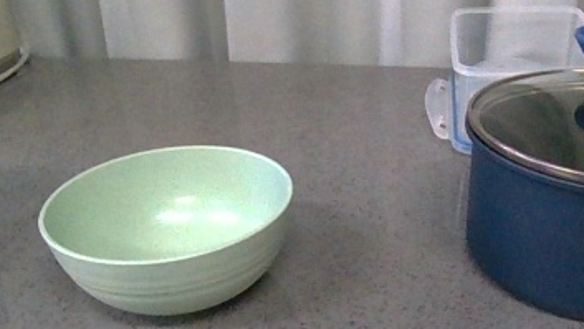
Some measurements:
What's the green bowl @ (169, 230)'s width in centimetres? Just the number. 12.4
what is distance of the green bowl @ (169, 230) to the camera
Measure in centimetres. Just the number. 41.9
